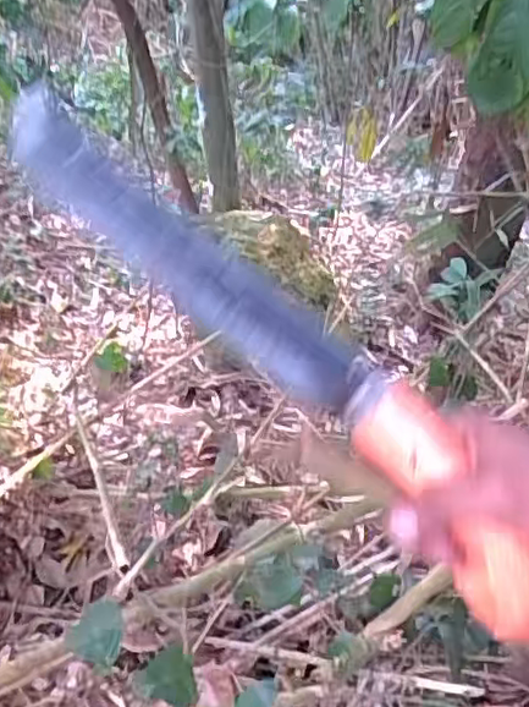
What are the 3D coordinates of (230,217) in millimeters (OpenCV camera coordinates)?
(-97, -388, 2113)

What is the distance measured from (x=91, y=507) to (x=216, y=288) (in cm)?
125.7

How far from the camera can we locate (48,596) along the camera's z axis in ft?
4.912

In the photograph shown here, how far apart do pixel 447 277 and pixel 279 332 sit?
2.419 metres

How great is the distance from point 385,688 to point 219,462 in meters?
0.895

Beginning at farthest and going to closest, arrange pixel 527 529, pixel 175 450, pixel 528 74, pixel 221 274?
pixel 175 450 → pixel 528 74 → pixel 221 274 → pixel 527 529

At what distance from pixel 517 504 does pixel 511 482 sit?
11mm

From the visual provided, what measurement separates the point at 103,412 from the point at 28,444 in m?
0.391

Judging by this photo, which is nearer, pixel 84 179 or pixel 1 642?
pixel 84 179

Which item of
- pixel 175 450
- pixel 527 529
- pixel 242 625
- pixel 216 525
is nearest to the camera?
pixel 527 529

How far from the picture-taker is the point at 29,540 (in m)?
1.552

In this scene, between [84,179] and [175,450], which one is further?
[175,450]

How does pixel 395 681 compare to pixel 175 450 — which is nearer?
pixel 395 681

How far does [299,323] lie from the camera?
0.396 metres

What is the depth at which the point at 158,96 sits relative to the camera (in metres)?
1.937

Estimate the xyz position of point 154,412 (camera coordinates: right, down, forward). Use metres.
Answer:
(-0.304, 0.163, 2.080)

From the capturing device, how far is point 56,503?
156.6 centimetres

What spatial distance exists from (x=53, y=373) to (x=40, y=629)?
1156 millimetres

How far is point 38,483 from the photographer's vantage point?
156.5cm

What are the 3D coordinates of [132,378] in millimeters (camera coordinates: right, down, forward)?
(-394, 74, 2245)

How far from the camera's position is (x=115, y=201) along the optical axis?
0.407 m

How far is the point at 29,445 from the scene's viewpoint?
1.652m

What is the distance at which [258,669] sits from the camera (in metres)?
1.289
